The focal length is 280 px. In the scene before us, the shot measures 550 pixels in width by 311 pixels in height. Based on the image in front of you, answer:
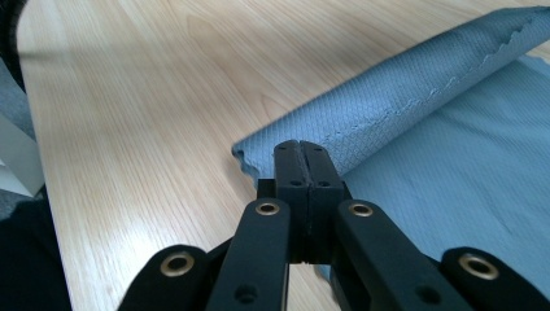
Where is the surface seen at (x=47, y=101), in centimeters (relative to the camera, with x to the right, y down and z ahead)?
(-15.9, -3.8, 19.6)

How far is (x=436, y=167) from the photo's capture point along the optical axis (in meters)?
0.16

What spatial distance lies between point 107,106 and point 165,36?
8.5 centimetres

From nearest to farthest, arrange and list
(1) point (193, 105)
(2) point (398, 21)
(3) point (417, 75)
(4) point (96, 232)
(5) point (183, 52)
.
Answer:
(4) point (96, 232), (3) point (417, 75), (1) point (193, 105), (5) point (183, 52), (2) point (398, 21)

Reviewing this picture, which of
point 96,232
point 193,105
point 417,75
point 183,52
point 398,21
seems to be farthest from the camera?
point 398,21

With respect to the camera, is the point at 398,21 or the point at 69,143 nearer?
the point at 69,143

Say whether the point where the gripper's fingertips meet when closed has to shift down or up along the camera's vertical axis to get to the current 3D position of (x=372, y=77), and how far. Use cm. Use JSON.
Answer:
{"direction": "up", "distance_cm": 5.4}

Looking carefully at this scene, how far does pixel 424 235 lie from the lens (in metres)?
0.14

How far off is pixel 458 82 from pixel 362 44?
0.09 meters

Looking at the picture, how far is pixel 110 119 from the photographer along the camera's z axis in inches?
7.33

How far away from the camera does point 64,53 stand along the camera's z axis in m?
0.23

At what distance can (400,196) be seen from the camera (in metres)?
0.15

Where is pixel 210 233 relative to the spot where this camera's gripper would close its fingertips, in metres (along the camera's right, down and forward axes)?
(-0.041, 0.033, 0.029)

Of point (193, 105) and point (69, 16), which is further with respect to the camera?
point (69, 16)

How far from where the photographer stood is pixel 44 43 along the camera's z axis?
23.5cm

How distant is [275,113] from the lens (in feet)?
0.62

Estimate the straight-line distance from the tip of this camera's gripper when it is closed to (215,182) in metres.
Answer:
0.06

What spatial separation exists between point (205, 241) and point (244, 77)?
0.404ft

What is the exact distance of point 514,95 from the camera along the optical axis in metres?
0.20

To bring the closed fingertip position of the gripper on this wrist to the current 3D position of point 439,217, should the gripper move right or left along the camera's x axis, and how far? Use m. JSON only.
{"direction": "right", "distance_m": 0.076}

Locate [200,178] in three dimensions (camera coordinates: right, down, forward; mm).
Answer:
(-42, 13, 160)

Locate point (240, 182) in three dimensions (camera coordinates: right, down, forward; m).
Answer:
(-0.019, 0.015, 0.158)

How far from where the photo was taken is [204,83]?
20.5cm

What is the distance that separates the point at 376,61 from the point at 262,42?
93mm

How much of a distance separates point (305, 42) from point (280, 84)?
0.06 metres
